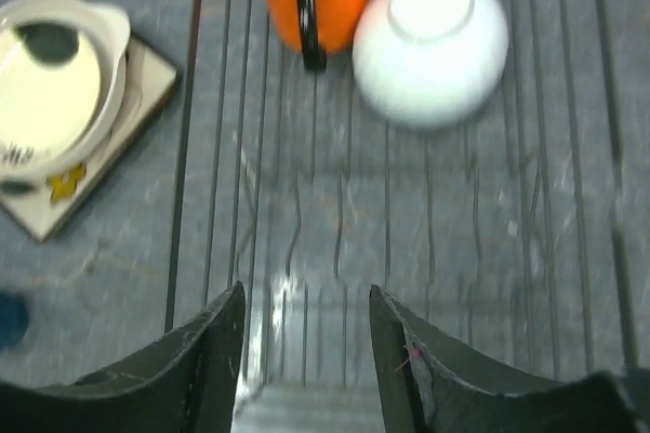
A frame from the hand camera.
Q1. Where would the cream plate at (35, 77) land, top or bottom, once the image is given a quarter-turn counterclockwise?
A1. bottom

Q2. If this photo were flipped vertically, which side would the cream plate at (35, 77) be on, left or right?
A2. left

